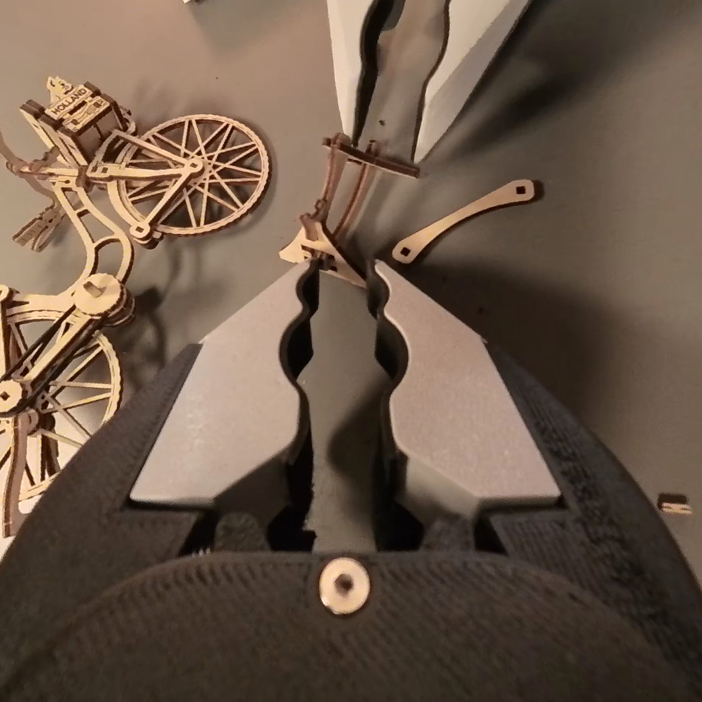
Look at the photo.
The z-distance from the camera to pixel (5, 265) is 8.1 inches.
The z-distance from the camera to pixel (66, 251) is 7.8 inches.
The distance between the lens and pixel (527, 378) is 3.4 inches.
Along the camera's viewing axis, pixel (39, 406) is 5.7 inches out.
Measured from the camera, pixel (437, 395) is 3.3 inches away.
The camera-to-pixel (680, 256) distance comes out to 5.1 inches.
